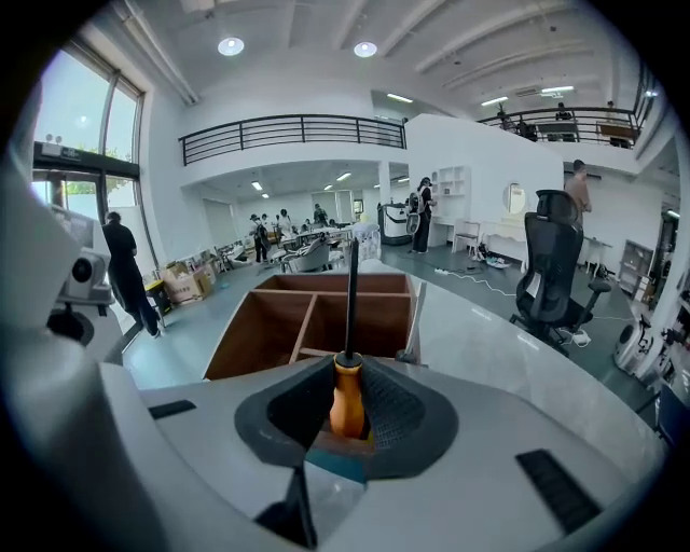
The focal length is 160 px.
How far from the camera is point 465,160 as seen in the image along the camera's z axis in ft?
8.457

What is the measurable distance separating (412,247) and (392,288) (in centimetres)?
388.8

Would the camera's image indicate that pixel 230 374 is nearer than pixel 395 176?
Yes

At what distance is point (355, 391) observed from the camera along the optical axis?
10.1 cm

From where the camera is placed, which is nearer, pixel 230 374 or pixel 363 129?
pixel 230 374

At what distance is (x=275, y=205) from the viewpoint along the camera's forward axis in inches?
177.27

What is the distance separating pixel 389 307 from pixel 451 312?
0.338m

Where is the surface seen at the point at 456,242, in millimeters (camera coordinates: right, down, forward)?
(2424, -802, 3198)

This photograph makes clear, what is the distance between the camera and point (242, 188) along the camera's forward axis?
148.09 inches

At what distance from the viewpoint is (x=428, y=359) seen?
271 mm

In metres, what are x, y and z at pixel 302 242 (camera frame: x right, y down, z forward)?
(-0.664, -0.520, 2.276)

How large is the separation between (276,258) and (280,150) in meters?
2.480

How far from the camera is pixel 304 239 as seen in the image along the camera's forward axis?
7.407ft

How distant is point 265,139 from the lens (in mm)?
2748

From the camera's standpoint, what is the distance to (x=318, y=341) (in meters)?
0.161

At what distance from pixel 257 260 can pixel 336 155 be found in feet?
10.922

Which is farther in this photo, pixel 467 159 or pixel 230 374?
pixel 467 159

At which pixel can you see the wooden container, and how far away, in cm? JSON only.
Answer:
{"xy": [259, 330], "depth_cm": 19.4}

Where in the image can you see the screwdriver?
(350,288)
